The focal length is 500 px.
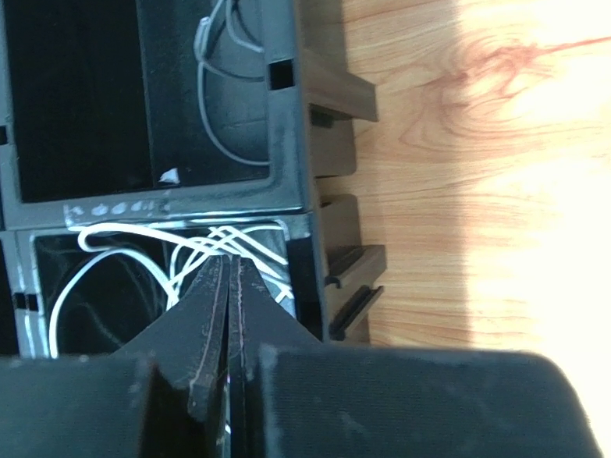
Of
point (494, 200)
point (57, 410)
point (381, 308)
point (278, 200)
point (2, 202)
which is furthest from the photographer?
point (381, 308)

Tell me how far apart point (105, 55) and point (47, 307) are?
110 mm

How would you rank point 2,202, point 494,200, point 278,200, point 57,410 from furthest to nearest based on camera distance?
point 494,200
point 2,202
point 278,200
point 57,410

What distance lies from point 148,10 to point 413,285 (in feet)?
0.562

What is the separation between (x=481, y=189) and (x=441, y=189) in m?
0.014

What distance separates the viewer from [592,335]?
0.621ft

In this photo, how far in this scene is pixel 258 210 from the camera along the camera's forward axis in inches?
5.18

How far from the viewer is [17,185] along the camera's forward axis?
0.165 meters

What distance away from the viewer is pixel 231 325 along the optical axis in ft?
0.303

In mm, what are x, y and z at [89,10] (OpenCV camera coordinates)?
(-91, -92, 197)

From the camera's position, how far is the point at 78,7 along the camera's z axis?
191mm

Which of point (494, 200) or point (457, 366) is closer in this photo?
point (457, 366)

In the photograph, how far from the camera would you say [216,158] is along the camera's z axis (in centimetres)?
22.5

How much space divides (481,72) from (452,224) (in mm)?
56

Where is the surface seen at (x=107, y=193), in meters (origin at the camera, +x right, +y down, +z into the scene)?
(-0.085, -0.015, 0.206)

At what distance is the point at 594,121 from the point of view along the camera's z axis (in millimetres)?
178

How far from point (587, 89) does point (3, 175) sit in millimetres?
201

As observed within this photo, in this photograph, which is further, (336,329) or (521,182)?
(521,182)

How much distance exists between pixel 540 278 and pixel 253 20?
14.9 cm

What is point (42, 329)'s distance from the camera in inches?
6.98

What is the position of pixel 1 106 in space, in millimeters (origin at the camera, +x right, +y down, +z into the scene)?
(-108, -43, 163)

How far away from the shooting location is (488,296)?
0.653 feet

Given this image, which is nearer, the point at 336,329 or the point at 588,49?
the point at 336,329
